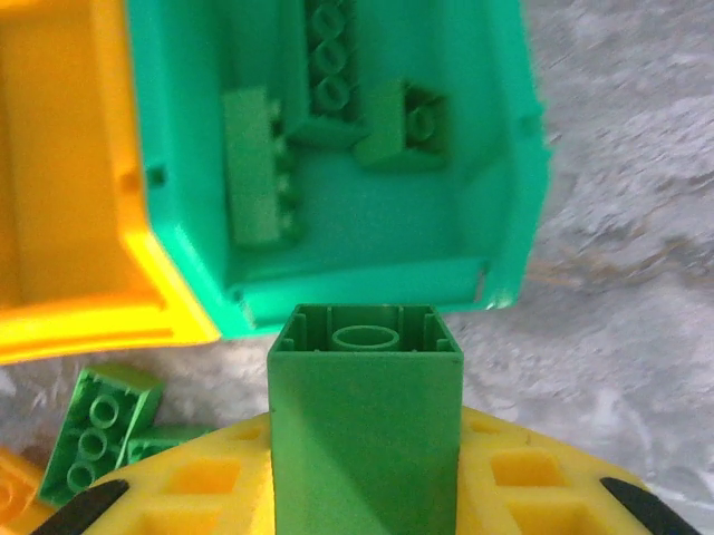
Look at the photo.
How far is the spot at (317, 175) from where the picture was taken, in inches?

8.1 in

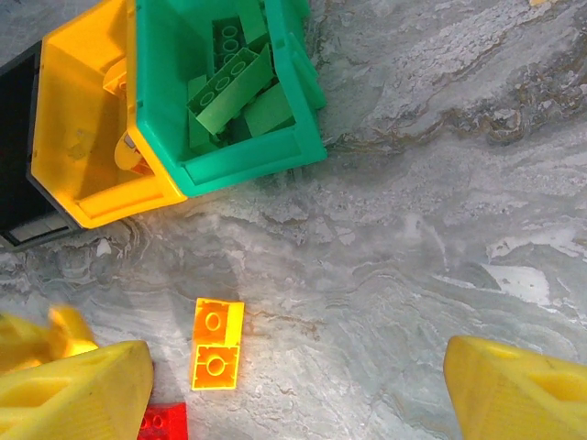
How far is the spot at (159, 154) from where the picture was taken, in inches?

10.4 in

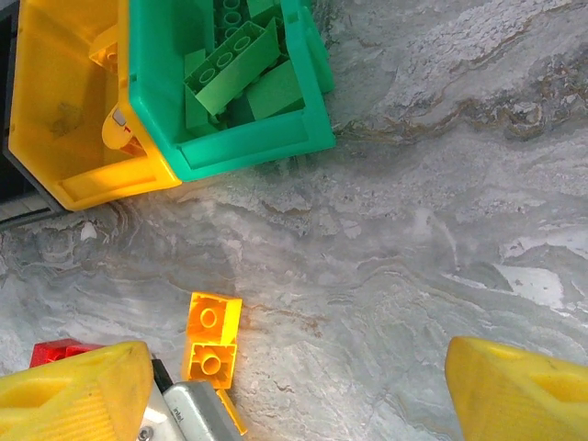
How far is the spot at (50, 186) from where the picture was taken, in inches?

11.5 in

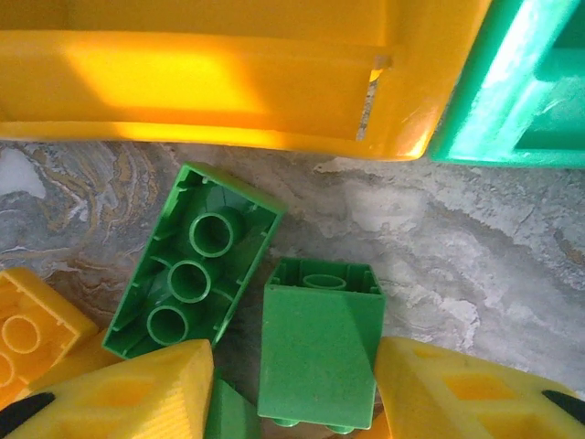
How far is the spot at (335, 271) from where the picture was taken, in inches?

4.6 in

